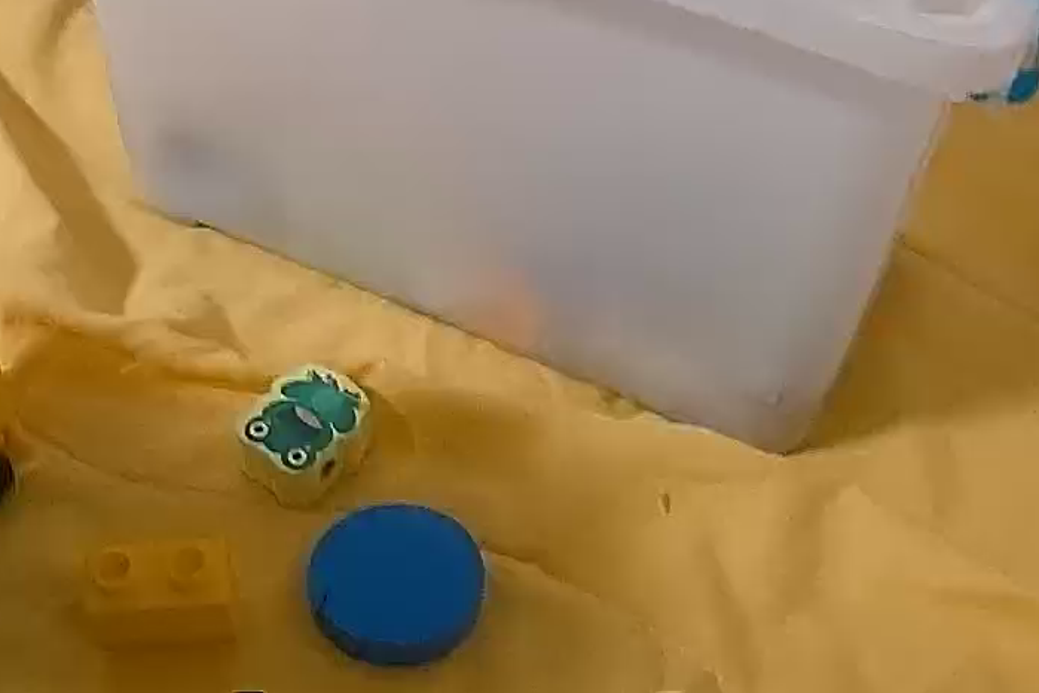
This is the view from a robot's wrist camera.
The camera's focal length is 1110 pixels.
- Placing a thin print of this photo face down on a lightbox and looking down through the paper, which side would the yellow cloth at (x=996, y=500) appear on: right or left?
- Left
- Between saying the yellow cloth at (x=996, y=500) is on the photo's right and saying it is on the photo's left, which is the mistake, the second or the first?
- The second
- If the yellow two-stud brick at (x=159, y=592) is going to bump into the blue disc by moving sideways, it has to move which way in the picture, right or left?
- Right
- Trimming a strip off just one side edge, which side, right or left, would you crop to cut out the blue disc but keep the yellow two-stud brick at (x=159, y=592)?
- Right
